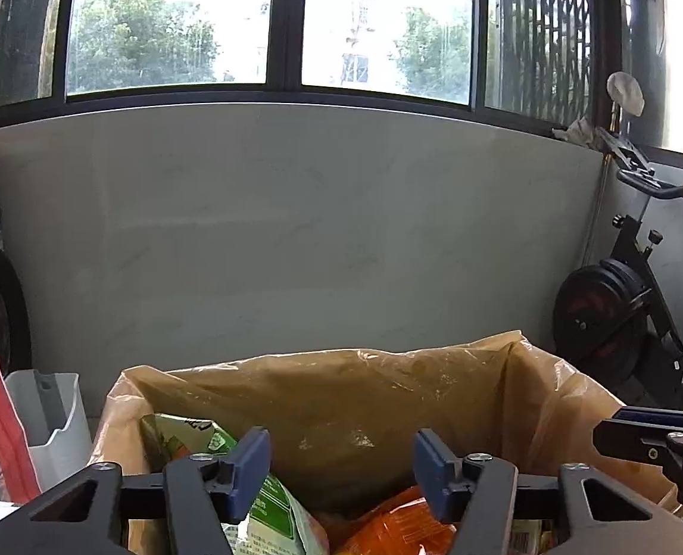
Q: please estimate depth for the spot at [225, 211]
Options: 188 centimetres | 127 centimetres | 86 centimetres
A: 127 centimetres
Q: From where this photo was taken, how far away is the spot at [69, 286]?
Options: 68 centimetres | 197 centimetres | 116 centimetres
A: 116 centimetres
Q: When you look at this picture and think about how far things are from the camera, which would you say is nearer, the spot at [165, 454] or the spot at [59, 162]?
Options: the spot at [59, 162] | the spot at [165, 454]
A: the spot at [165, 454]
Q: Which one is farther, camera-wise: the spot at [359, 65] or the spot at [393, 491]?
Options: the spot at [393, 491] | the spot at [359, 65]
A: the spot at [359, 65]
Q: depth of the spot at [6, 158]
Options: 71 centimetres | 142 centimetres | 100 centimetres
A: 100 centimetres
